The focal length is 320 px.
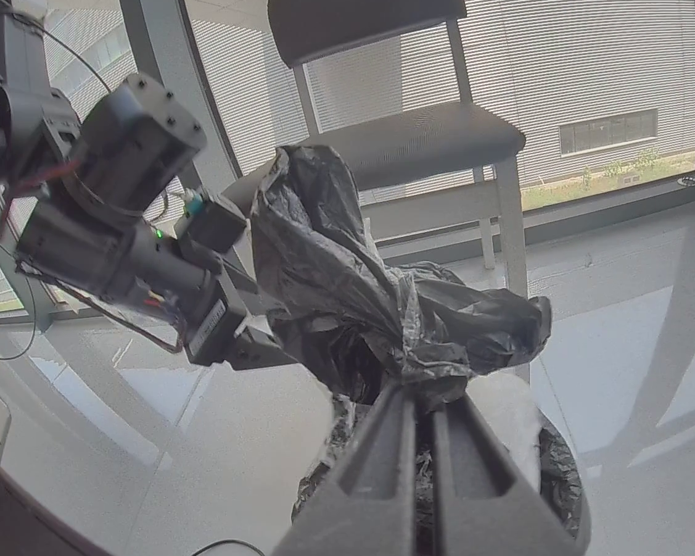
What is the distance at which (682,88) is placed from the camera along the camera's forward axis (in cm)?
47.9

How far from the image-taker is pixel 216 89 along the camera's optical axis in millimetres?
751

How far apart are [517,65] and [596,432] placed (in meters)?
0.803

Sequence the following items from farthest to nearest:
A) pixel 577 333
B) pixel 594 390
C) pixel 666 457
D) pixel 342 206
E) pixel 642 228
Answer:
pixel 642 228 > pixel 577 333 > pixel 594 390 > pixel 666 457 > pixel 342 206

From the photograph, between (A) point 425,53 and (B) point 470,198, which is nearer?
(B) point 470,198

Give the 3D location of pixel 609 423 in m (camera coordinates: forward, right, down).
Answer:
(0.381, 0.386, 0.251)

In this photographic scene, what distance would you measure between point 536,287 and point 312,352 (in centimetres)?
71.2

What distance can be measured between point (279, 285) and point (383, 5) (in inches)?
24.44

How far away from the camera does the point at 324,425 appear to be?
0.603m

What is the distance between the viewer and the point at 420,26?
46.9 cm

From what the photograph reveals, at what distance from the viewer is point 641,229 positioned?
63.4 cm

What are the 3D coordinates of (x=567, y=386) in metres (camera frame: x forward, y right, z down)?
(0.463, 0.362, 0.205)

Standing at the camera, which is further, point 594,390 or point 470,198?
point 594,390

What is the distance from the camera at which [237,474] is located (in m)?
0.568

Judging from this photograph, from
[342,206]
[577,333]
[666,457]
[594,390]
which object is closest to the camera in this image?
[342,206]

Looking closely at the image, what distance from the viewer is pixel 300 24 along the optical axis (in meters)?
0.512

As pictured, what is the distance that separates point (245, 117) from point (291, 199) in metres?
0.849

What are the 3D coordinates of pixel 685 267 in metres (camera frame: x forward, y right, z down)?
(0.482, 0.766, 0.020)

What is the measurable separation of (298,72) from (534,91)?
58.5cm

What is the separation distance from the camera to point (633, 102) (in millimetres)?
555

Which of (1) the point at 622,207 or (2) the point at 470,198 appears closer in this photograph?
(2) the point at 470,198

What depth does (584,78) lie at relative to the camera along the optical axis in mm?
562

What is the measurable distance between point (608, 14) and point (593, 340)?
0.811m
